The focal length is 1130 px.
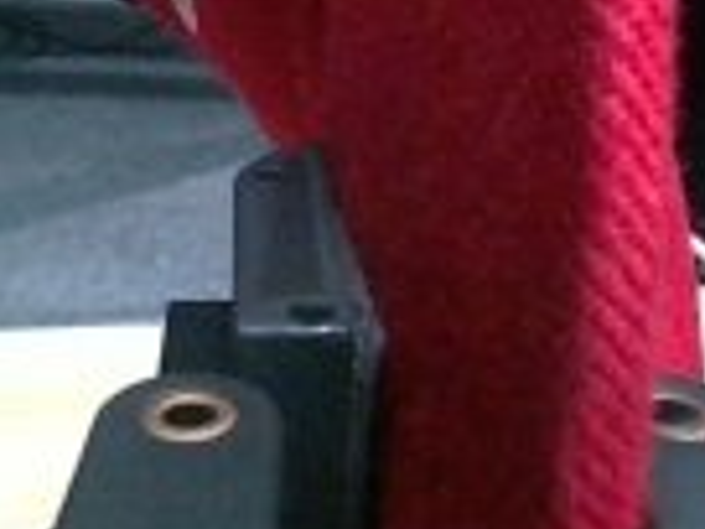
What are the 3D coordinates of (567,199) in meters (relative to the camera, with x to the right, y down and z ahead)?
(0.013, -0.004, 0.070)

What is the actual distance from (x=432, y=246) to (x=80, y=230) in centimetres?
153.1

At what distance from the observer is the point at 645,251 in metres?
0.070

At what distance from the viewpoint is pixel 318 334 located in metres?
0.080

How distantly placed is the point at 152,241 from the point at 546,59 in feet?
5.077

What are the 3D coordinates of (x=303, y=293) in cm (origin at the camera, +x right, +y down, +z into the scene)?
(-0.4, 0.2, 8.4)

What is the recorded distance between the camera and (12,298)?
55.23 inches

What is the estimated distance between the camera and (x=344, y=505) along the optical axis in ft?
0.277

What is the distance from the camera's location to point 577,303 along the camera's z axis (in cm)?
7.0

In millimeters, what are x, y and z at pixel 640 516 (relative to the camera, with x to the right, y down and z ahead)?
(17, 15, 71)

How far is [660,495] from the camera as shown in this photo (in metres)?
0.072

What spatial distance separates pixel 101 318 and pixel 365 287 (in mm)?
1377

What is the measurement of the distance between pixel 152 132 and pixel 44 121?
182 mm

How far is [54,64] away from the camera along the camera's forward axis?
75.65 inches

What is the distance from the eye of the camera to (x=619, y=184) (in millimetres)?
69

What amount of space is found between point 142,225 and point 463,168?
5.142 ft

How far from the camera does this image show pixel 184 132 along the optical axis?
1.871 meters

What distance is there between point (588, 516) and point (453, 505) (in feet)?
0.038
